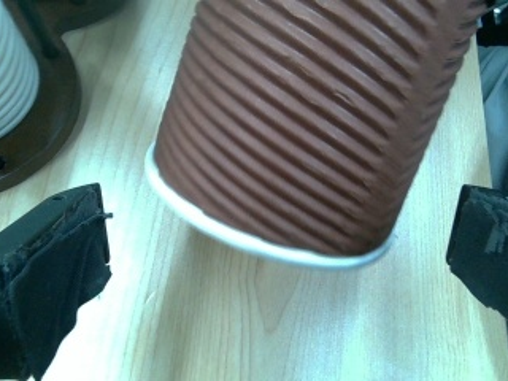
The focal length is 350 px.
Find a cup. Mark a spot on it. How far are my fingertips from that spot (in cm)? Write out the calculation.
Where the fingertips would meet: at (272, 210), depth ≈ 11.2 cm
Cup: at (315, 80), depth ≈ 7.5 cm
Ahead = object depth − fingertip depth = 7.5 − 11.2 = -3.7 cm
Right of the fingertips ≈ 0.6 cm
Down from the fingertips ≈ -3.1 cm
Distance = √(ahead² + right² + down²) = √((-3.7)² + 0.6² + (-3.1)²) = 4.9 cm
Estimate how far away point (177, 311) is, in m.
0.156
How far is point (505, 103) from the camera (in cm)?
23.1
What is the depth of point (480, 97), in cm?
22.6
